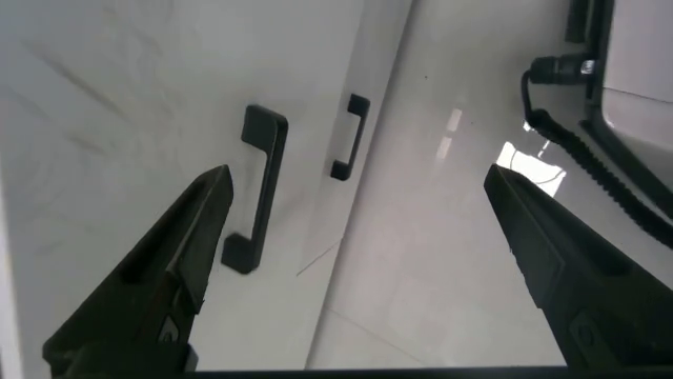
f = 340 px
**Tell me the distance from the camera to the spot at (465, 88). (Unit: cm)**
The z-distance from the camera to the spot at (465, 88) is 55.4 cm.

**Let me know the depth of the spot at (26, 300). (Unit: cm)**
The spot at (26, 300) appears at a camera distance of 15.4 cm.

**Say how far the spot at (245, 253) is from the spot at (465, 88). (Unit: cm)**
The segment joining the spot at (245, 253) and the spot at (465, 88) has a length of 45.8 cm.

**Tell which is farther away: the spot at (189, 85) or the spot at (268, 71).**
From the camera's viewpoint, the farther of the spot at (189, 85) and the spot at (268, 71) is the spot at (268, 71).

**What's the camera's distance to the spot at (245, 253)? (Unit: cm)**
Relative to the camera, the spot at (245, 253) sits at a depth of 25.3 cm.

**What depth would a depth sensor at the camera report for the spot at (503, 265)? (Unit: cm)**
Seen from the camera, the spot at (503, 265) lies at a depth of 58.6 cm.

